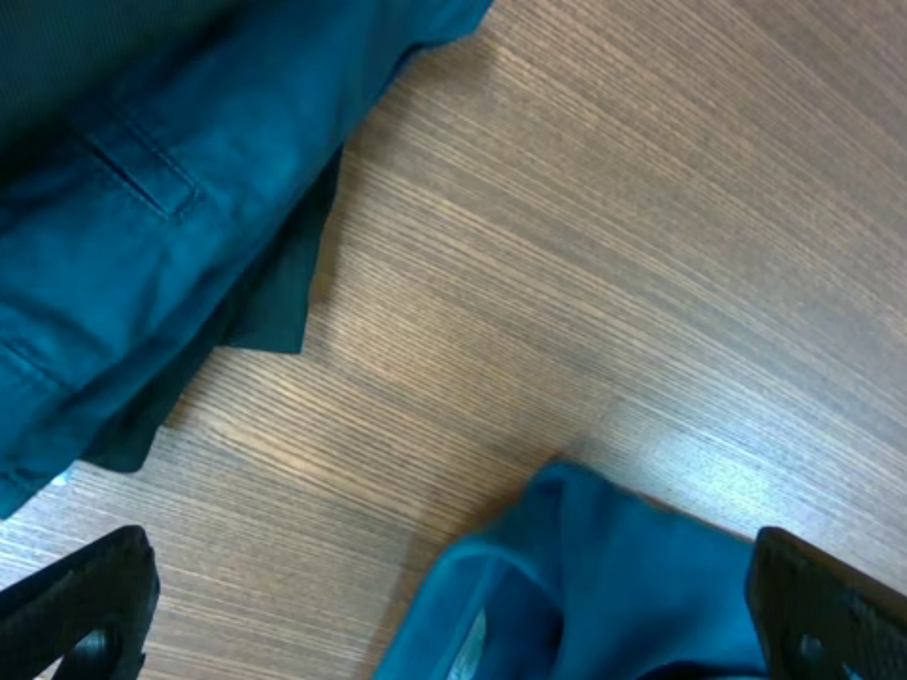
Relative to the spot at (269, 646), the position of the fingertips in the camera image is higher.
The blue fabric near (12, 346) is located 133 millimetres from the end effector's fingertips.
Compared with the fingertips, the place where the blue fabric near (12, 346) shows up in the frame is higher.
